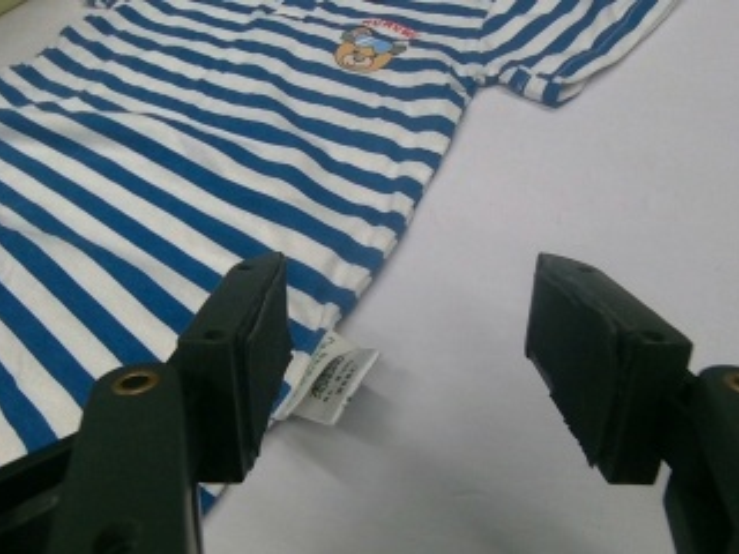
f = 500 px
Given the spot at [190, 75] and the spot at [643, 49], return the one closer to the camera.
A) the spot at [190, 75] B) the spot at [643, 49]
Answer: B
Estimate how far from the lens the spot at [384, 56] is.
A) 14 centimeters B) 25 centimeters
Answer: B
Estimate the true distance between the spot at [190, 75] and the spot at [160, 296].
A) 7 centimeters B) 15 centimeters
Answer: B
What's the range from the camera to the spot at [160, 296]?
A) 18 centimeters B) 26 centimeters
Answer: A
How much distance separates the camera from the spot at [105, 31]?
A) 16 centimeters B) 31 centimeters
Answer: B
